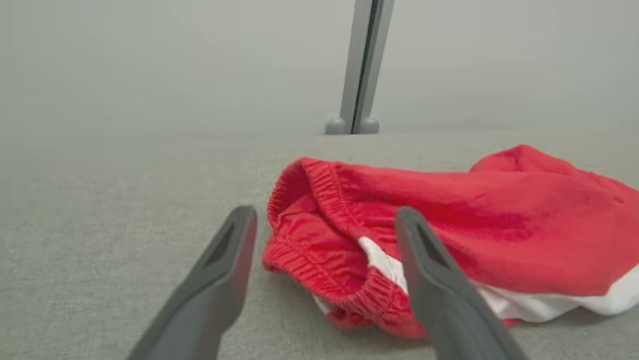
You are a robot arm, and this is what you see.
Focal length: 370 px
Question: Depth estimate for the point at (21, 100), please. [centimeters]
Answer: 59.6 cm from the camera.

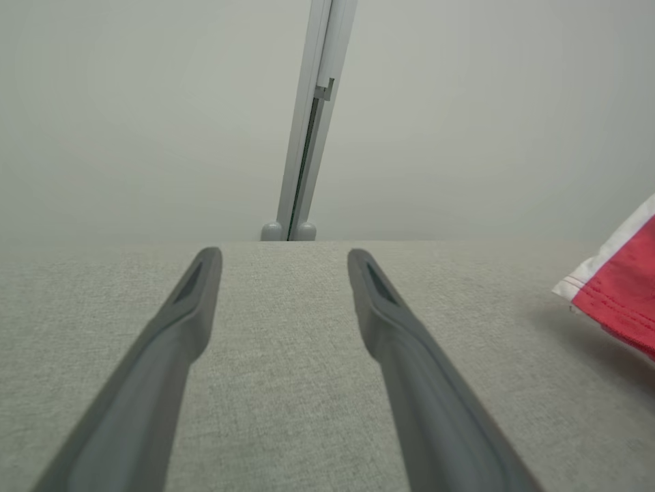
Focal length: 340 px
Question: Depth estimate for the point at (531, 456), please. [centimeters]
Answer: 17.2 cm from the camera.

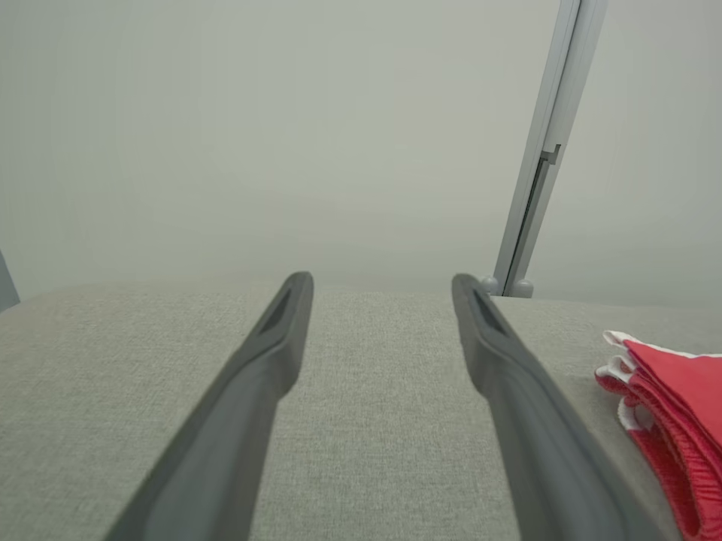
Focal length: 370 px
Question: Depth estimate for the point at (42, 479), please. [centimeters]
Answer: 21.0 cm from the camera.

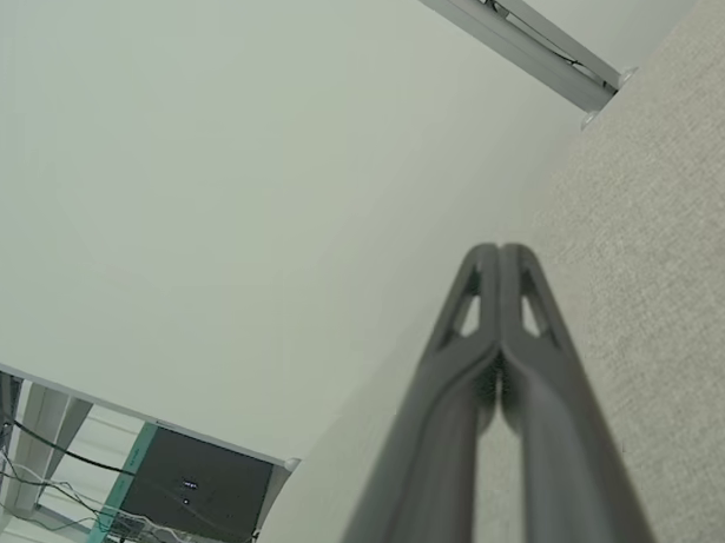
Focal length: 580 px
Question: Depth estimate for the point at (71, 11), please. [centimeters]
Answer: 73.8 cm from the camera.

